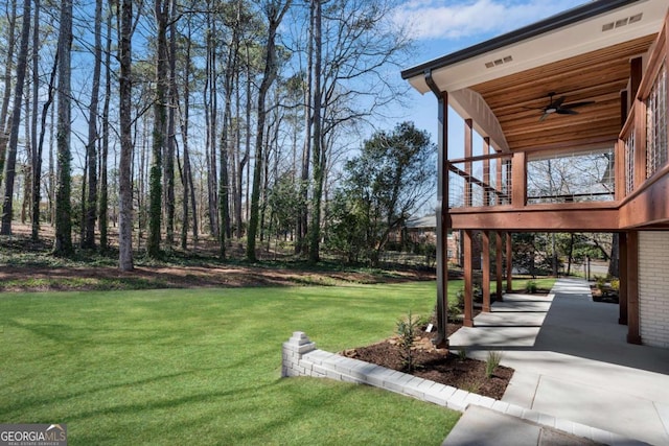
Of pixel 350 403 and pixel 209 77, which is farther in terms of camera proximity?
pixel 209 77

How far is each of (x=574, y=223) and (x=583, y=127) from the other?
15.9ft

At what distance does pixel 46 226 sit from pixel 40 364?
79.2 feet

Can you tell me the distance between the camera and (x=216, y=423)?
8.80 feet

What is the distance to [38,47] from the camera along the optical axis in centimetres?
1428

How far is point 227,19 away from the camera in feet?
45.5

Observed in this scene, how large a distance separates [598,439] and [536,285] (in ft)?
34.0

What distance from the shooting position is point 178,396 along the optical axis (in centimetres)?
312

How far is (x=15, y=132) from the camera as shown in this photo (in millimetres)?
13516

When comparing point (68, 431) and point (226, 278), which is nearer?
point (68, 431)

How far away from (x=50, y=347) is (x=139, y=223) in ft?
40.4

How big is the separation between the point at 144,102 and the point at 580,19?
16447 millimetres

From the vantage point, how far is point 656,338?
505 cm

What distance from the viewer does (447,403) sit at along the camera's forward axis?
2904 mm

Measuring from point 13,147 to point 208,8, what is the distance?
980cm

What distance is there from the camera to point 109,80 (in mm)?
14758

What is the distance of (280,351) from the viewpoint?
447cm

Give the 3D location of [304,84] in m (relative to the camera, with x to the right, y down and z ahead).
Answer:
(-1.73, -8.06, 19.12)

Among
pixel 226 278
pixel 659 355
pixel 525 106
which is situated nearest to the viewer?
pixel 659 355

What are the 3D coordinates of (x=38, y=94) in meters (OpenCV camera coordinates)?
(-14.69, -6.37, 16.36)

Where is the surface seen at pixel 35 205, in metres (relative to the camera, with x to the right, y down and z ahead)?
(-12.18, -0.72, 13.42)

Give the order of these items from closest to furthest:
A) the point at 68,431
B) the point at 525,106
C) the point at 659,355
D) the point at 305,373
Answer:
the point at 68,431 → the point at 305,373 → the point at 659,355 → the point at 525,106

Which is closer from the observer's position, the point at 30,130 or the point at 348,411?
the point at 348,411
